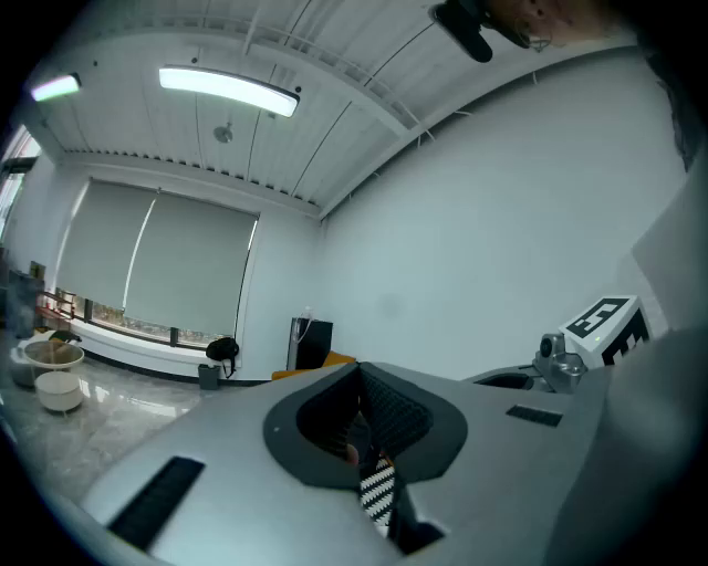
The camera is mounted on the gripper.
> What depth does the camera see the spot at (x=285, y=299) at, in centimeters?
230.8 cm
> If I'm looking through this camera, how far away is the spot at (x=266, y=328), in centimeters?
210.3 cm
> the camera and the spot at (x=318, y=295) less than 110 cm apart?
nope
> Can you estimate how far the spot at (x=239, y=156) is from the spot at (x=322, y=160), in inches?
42.7 in
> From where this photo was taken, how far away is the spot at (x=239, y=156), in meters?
1.554 m
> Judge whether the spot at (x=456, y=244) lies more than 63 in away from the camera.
nope
